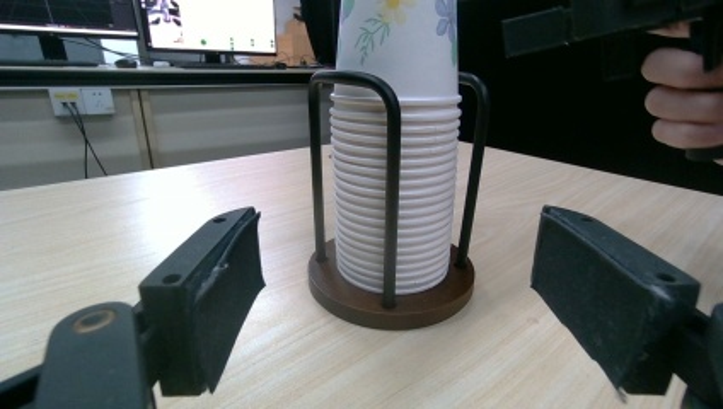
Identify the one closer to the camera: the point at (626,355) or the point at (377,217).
the point at (626,355)
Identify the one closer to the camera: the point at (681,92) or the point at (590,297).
the point at (590,297)
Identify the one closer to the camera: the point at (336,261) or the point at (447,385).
the point at (447,385)
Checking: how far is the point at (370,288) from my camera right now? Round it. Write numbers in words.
twenty-one centimetres
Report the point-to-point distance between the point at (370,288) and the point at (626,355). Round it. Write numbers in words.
fifteen centimetres
